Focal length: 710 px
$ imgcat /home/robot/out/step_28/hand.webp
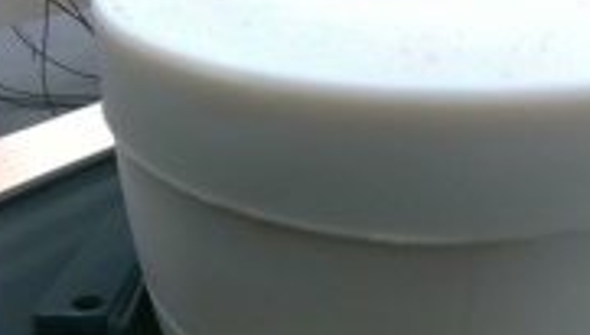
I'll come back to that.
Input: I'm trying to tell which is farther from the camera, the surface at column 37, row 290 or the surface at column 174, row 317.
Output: the surface at column 37, row 290
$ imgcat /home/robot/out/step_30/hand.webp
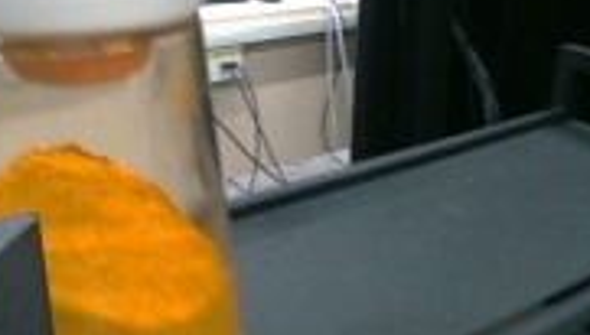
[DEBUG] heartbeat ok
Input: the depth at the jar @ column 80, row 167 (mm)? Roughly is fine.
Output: 164 millimeters
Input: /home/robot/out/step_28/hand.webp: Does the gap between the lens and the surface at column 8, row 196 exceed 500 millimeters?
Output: no
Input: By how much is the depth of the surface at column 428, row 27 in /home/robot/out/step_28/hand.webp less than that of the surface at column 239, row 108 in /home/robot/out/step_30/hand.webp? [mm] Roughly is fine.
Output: 1675 millimeters
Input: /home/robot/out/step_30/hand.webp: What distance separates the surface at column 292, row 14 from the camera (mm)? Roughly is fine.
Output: 1717 millimeters
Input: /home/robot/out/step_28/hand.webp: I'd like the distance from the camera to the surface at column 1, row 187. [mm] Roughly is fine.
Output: 422 millimeters
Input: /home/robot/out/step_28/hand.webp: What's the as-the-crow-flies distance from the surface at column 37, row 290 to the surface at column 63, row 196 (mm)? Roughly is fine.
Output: 82 millimeters
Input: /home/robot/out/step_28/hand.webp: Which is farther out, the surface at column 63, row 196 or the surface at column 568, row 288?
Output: the surface at column 63, row 196
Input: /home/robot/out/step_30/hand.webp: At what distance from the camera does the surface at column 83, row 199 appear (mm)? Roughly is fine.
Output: 165 millimeters
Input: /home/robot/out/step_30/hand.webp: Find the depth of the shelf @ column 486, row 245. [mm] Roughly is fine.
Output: 266 millimeters
